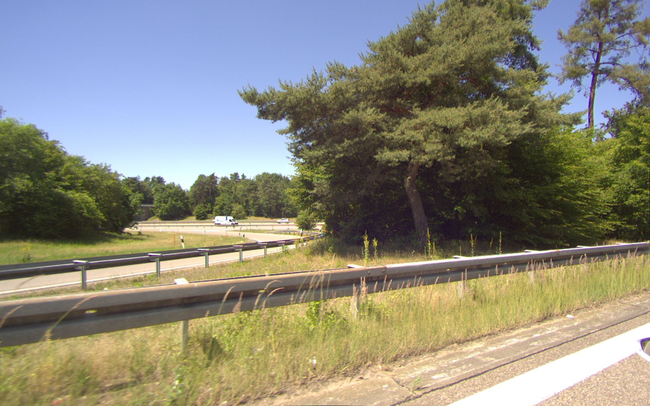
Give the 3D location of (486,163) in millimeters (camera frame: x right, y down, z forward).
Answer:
(5093, -1285, 10698)

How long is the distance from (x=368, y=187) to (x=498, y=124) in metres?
4.82

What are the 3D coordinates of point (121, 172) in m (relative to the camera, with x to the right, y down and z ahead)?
(-25.72, -3.92, 41.54)

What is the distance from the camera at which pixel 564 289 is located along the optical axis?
5.01 metres

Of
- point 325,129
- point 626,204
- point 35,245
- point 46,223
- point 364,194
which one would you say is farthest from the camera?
point 46,223

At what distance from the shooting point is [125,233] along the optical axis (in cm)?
4440

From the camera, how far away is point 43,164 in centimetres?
3370

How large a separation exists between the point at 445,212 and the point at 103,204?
44.2m

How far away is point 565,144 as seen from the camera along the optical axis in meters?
15.0

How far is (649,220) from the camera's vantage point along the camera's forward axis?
1654 cm

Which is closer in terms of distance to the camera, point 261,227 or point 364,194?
point 364,194

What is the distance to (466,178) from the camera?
12.8 meters

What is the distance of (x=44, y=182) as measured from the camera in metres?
30.4

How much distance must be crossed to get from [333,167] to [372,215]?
2.54m

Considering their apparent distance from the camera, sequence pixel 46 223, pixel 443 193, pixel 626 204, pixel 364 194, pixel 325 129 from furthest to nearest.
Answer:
pixel 46 223 > pixel 626 204 > pixel 364 194 > pixel 443 193 > pixel 325 129

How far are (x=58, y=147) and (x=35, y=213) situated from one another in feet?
33.4

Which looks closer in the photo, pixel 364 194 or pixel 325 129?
pixel 325 129

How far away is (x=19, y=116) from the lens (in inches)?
1103

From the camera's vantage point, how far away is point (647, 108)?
1660cm

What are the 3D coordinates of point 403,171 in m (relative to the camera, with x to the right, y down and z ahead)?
(3.09, -1.33, 13.56)

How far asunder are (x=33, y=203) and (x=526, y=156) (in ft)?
127

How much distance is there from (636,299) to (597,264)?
1092 millimetres

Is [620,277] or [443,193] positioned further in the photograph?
[443,193]
